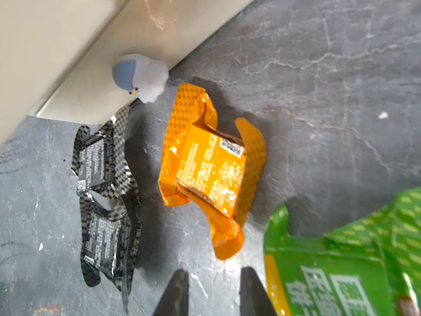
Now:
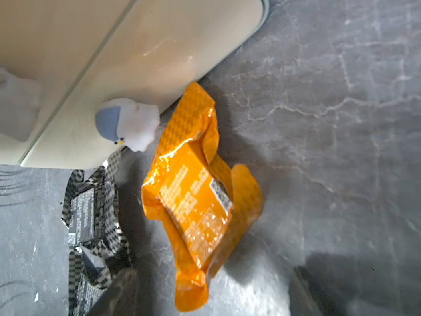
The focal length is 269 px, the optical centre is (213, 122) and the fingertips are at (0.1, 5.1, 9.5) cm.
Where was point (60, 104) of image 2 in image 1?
[79, 60]
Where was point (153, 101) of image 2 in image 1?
[163, 58]
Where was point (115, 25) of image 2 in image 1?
out of view
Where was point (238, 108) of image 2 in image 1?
[237, 65]
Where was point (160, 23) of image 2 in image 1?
out of view
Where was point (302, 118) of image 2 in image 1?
[291, 70]
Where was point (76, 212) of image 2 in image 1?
[85, 162]
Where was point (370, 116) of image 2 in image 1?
[343, 66]
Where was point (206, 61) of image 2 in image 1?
[211, 24]
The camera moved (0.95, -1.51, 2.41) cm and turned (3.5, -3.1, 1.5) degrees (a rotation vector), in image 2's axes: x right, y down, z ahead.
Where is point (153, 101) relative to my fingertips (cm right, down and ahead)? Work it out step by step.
Match in image 1: (163, 58)
Lens distortion: small, but non-square pixels can throw off triangulation
Estimated depth ~ 15.0 cm
Right of the camera = (x - centre x) * depth / focal length = (153 - 213) * 15.0 / 269 = -3.3 cm
Down from the camera = (y - centre y) * depth / focal length = (101 - 122) * 15.0 / 269 = -1.2 cm
Offset = (right, down, depth) - fingertips = (-3.3, -1.2, 15.0) - (0.1, 5.1, 9.5) = (-3.4, -6.3, 5.5) cm
Would the fingertips close on that exact spot? no
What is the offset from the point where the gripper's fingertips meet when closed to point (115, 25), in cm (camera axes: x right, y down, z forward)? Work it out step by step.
Match in image 1: out of view, so can't triangulate
Estimated depth ~ 10.3 cm
Right of the camera ~ -3.7 cm
Down from the camera ~ -3.5 cm
Offset = (right, down, depth) - fingertips = (-3.7, -3.5, 10.3) - (0.1, 5.1, 9.5) = (-3.8, -8.6, 0.8) cm
Would the fingertips close on that exact spot? no
